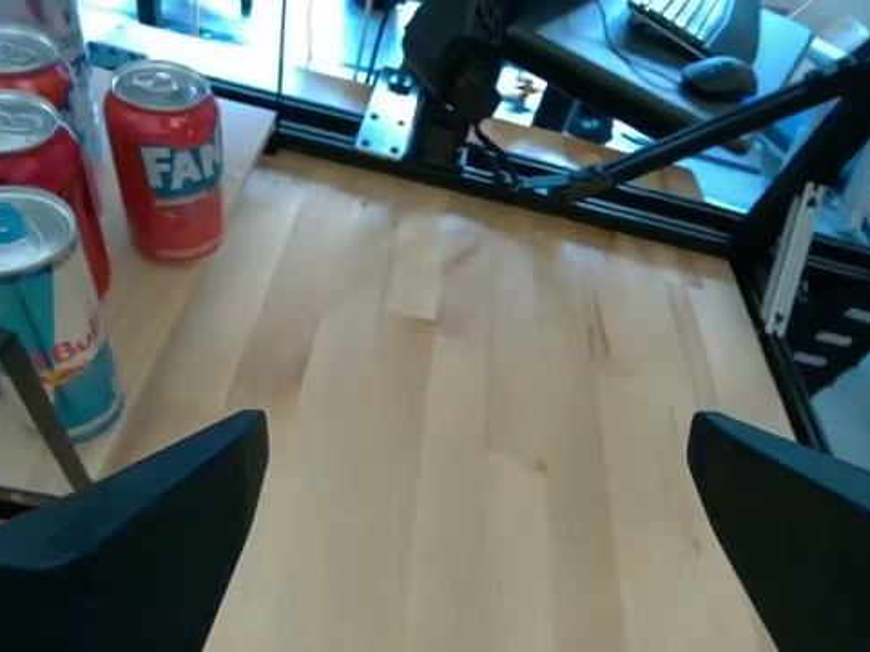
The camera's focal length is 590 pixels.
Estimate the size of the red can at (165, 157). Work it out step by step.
Real span ≈ 12.2 cm
Opposite edges: (157, 63), (174, 257)
Span in the image = √((174 - 157)² + (257 - 63)²) = 195 px
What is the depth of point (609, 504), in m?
0.42
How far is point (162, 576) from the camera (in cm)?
7.2
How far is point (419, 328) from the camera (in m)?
0.49
